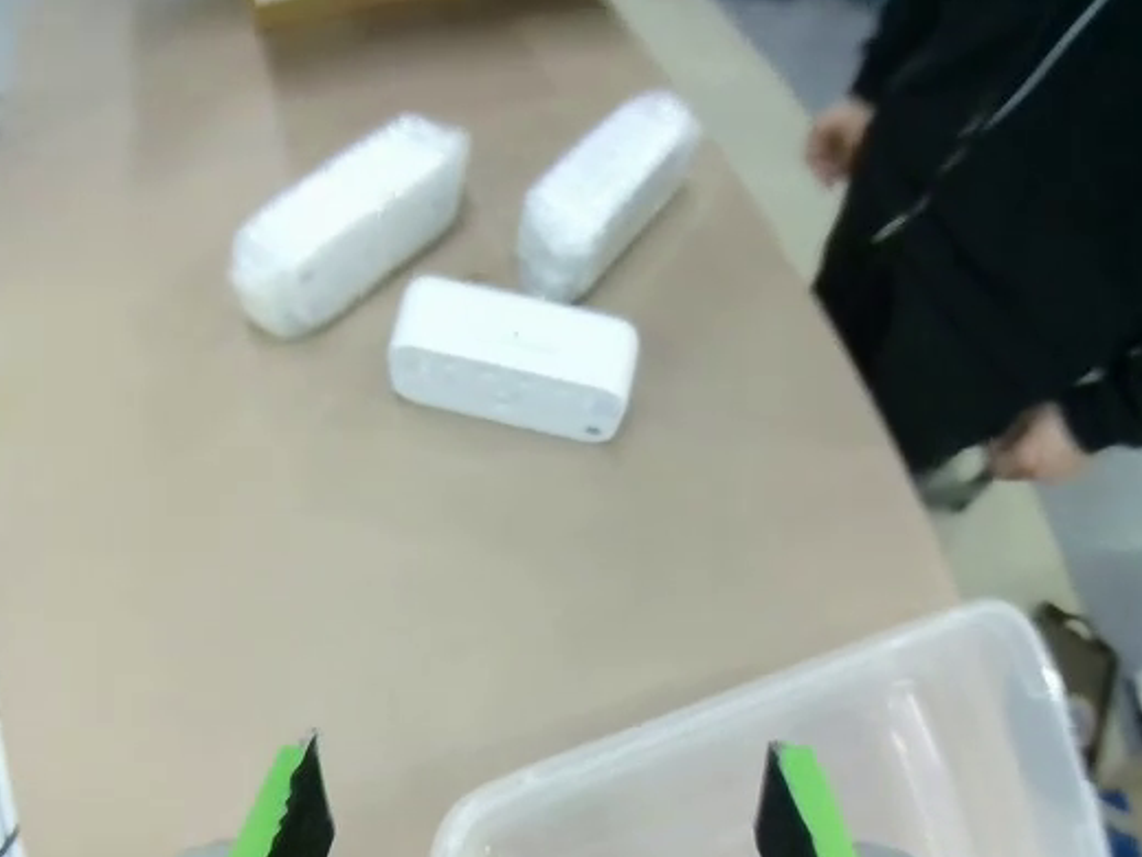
Sanity check: how long is the unwrapped clock really, in cm? 13.3 centimetres
What is the depth value of the unwrapped clock, in cm? 41.7 centimetres
